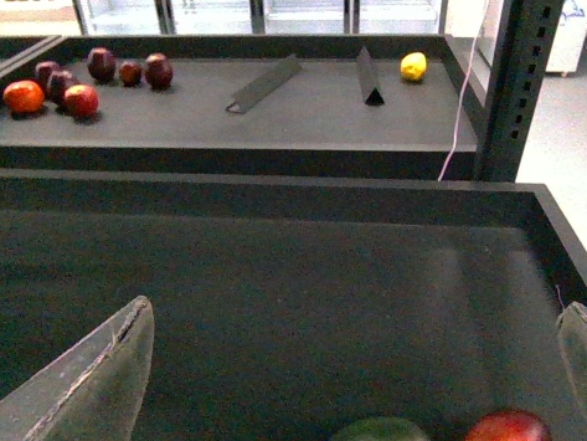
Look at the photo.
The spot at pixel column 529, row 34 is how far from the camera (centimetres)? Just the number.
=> 64.8
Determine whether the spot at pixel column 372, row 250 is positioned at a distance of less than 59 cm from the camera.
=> nope
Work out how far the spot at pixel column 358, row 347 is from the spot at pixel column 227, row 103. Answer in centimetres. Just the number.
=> 83.7
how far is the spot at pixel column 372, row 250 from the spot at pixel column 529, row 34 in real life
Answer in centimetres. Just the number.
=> 37.8
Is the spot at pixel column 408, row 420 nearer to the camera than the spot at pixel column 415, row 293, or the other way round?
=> spot at pixel column 408, row 420
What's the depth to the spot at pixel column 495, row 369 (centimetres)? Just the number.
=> 57.4
